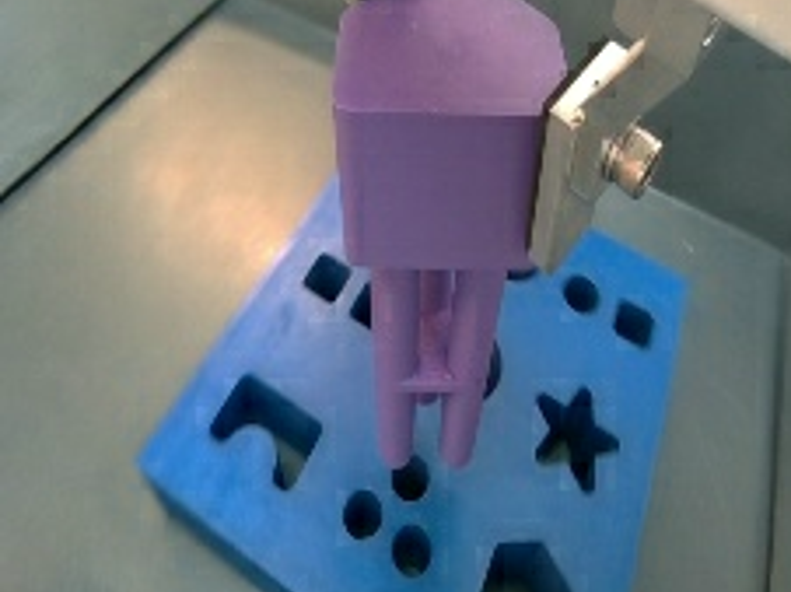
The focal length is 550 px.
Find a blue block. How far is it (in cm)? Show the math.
Pixel: (502, 583)
Edges: (173, 406), (646, 500)
Span in pixels = √((646 − 173)² + (500 − 406)²) = 482 px
Physical span ≈ 23.9 cm
Distance from the camera = focal length × physical span ÷ span in pixels = 550 × 23.9 ÷ 482 = 27.3 cm
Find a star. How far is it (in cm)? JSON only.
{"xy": [575, 429], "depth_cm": 31.1}
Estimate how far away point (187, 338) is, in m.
0.35
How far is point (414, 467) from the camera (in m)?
0.28
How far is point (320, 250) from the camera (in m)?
0.33
